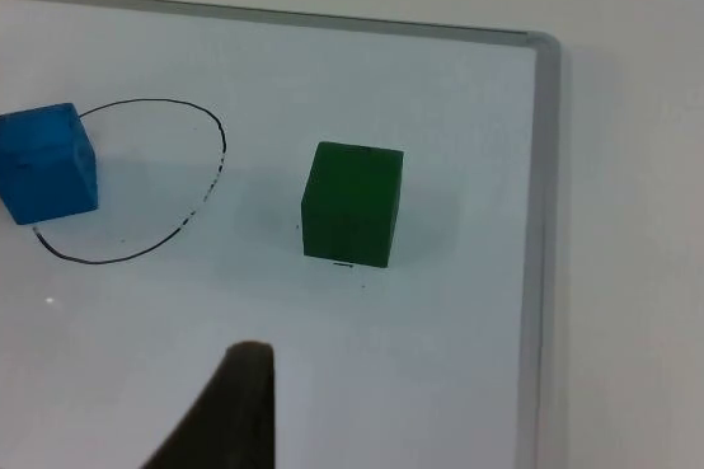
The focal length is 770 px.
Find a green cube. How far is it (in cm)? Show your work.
Position in the image: (350, 205)
Opposite edges: (341, 261), (358, 147)
Apparent size = √((358 − 341)² + (261 − 147)²) = 115 px
Physical size ≈ 6.6 cm
Distance = focal length × physical size / apparent size = 770 × 6.6 / 115 = 44.2 cm
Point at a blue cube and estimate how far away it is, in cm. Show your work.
Position in the image: (42, 151)
Opposite edges: (30, 109), (53, 217)
Apparent size = √((53 − 30)² + (217 − 109)²) = 110 px
Physical size ≈ 6.7 cm
Distance = focal length × physical size / apparent size = 770 × 6.7 / 110 = 46.9 cm
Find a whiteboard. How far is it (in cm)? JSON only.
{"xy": [45, 361], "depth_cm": 41.5}
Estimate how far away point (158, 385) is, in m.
0.402
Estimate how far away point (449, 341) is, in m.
0.409
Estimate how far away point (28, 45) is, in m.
0.596
